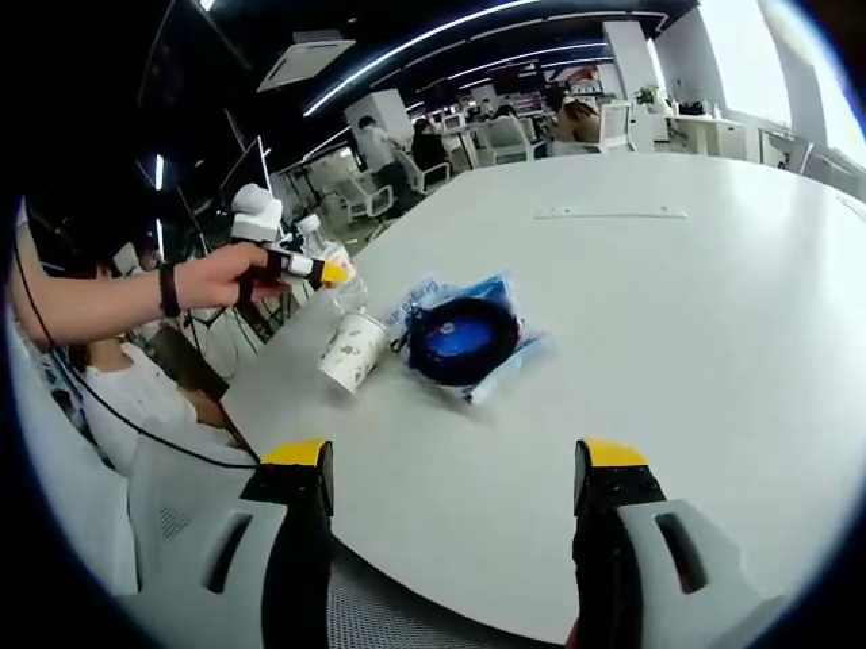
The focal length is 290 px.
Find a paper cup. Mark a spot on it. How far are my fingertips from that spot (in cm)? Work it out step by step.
Where the fingertips would meet: pixel (470, 433), depth: about 12.8 cm
Paper cup: pixel (356, 345), depth: about 29.9 cm
Forward = object depth - fingertip depth = 29.9 - 12.8 = 17.1 cm
Right of the fingertips: about -10.9 cm
Down from the fingertips: about -2.4 cm
Straight-line distance = sqrt(forward^2 + right^2 + down^2) = sqrt(17.1^2 + (-10.9)^2 + (-2.4)^2) = 20.4 cm
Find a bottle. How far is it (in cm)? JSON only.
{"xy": [349, 294], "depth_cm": 42.3}
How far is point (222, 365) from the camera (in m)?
1.37
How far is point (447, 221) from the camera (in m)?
0.66
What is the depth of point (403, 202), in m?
3.15
